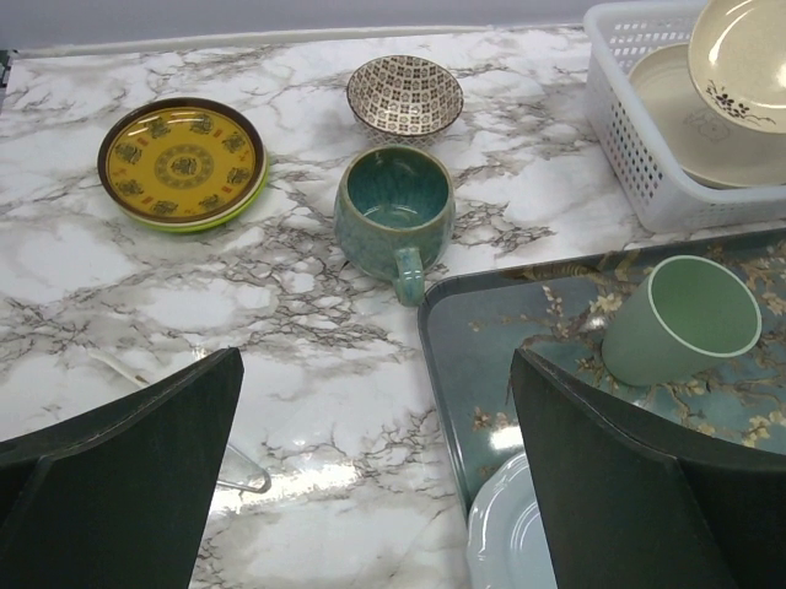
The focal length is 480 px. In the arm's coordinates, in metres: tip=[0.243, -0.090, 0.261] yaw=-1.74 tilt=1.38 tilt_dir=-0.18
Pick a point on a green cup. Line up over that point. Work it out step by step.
Green cup: pixel (692, 318)
Spot straight below the gripper: (366, 482)
Error right in the picture ≈ 0.252 m
Error up in the picture ≈ 0.113 m
Picture right, in the arm's axes = (cos(yaw), sin(yaw)) = (cos(-1.74), sin(-1.74)) = (-0.168, -0.986)
Picture up, in the arm's axes = (-sin(yaw), cos(yaw)) = (0.986, -0.168)
Move = error right · picture right + error up · picture up = 0.252 · (-0.168, -0.986) + 0.113 · (0.986, -0.168) = (0.069, -0.267) m
New position = tip + move = (0.243, -0.090) + (0.069, -0.267) = (0.312, -0.357) m
Distance to move = √(0.069² + (-0.267)²) = 0.276 m
Lined up before the move (within 0.02 m)? 0.276 ≥ 0.02, so no
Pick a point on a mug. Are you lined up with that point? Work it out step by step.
Mug: pixel (410, 232)
Spot straight below the gripper: (366, 482)
Error right in the picture ≈ 0.029 m
Error up in the picture ≈ 0.170 m
Picture right, in the arm's axes = (cos(yaw), sin(yaw)) = (cos(-1.74), sin(-1.74)) = (-0.168, -0.986)
Picture up, in the arm's axes = (-sin(yaw), cos(yaw)) = (0.986, -0.168)
Move = error right · picture right + error up · picture up = 0.029 · (-0.168, -0.986) + 0.170 · (0.986, -0.168) = (0.163, -0.057) m
New position = tip + move = (0.243, -0.090) + (0.163, -0.057) = (0.406, -0.147) m
Distance to move = √(0.163² + (-0.057)²) = 0.173 m
Lined up (within 0.02 m)? 0.173 ≥ 0.02, so no
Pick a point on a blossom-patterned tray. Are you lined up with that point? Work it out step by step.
Blossom-patterned tray: pixel (553, 309)
Spot straight below the gripper: (366, 482)
Error right in the picture ≈ 0.167 m
Error up in the picture ≈ 0.149 m
Picture right, in the arm's axes = (cos(yaw), sin(yaw)) = (cos(-1.74), sin(-1.74)) = (-0.168, -0.986)
Picture up, in the arm's axes = (-sin(yaw), cos(yaw)) = (0.986, -0.168)
Move = error right · picture right + error up · picture up = 0.167 · (-0.168, -0.986) + 0.149 · (0.986, -0.168) = (0.119, -0.190) m
New position = tip + move = (0.243, -0.090) + (0.119, -0.190) = (0.362, -0.280) m
Distance to move = √(0.119² + (-0.190)²) = 0.224 m
Lined up (within 0.02 m)? 0.224 ≥ 0.02, so no
